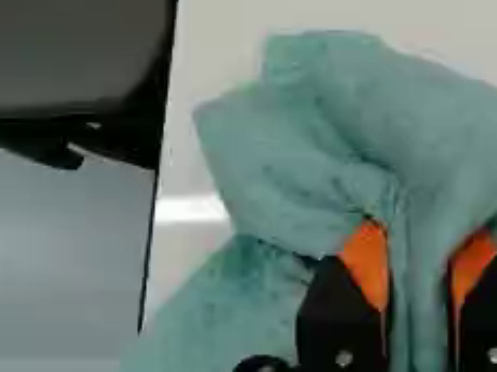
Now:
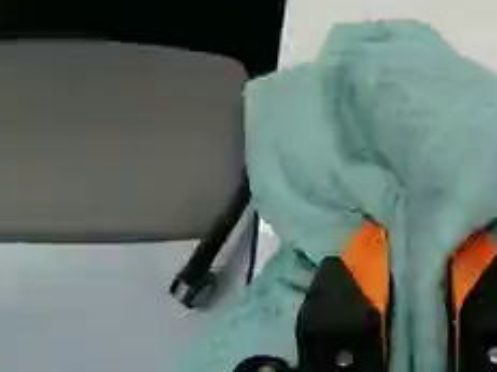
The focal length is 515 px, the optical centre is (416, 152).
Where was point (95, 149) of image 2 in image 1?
[15, 33]
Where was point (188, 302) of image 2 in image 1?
hidden
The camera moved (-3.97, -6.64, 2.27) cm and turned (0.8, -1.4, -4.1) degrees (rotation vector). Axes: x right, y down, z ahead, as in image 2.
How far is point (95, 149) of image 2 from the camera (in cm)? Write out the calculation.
Same point in image 1: (15, 33)
Lens distortion: small
Without the rotation = (15, 33) rotated by (-0.8, 1.4, 4.1) degrees = (45, 15)
Parallax in y = 15 - 149 = -134 px
Pixels from centre = 15 - 152 = -137 px
Depth = (focal length × move down - pixels from centre × move ahead) / parallax = (515 × (-6.64) - (-137) × 2.27) / (-134) = (-3419.6 - (-310.99)) / (-134) = -3108.61 / (-134) = 23.2 cm
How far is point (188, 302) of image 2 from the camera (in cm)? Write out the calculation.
Same point in image 1: hidden, so can't triangulate
Depth ≈ 93.4 cm
